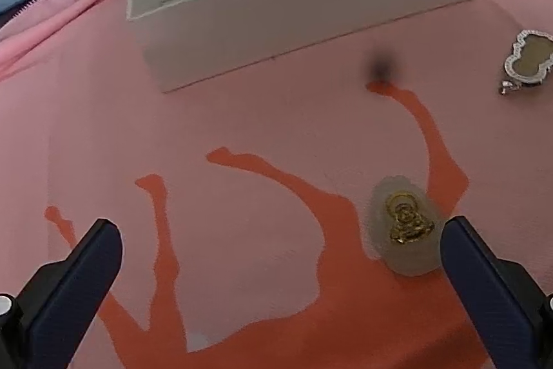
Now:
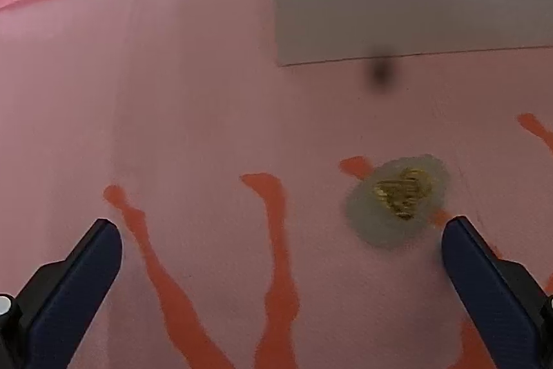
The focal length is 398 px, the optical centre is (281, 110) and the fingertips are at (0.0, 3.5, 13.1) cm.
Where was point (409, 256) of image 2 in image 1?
[267, 214]
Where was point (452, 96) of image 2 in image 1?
[306, 81]
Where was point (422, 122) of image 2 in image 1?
[277, 108]
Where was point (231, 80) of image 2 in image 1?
[128, 112]
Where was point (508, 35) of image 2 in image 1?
[354, 17]
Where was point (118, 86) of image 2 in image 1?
[51, 135]
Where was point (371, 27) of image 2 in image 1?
[228, 42]
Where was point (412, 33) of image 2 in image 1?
[261, 39]
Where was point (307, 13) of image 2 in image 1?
[166, 47]
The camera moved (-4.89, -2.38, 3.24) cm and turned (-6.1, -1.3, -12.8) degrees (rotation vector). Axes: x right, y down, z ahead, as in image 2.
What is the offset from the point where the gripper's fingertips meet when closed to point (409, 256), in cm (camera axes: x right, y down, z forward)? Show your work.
In image 1: (267, 214)
Lens distortion: too large to triangulate
Estimated depth ≈ 11.3 cm
Right of the camera ≈ 4.0 cm
Down from the camera ≈ 4.5 cm
Offset = (right, down, depth) - fingertips = (4.0, 4.5, 11.3) - (0.0, 3.5, 13.1) = (4.0, 1.0, -1.8) cm
Between the fingers? maybe
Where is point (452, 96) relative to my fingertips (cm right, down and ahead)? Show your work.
In image 1: (306, 81)
Lens distortion: too large to triangulate
Estimated depth ≈ 14.8 cm
Right of the camera ≈ 6.8 cm
Down from the camera ≈ -0.6 cm
Offset = (right, down, depth) - fingertips = (6.8, -0.6, 14.8) - (0.0, 3.5, 13.1) = (6.8, -4.1, 1.7) cm
Between the fingers? no
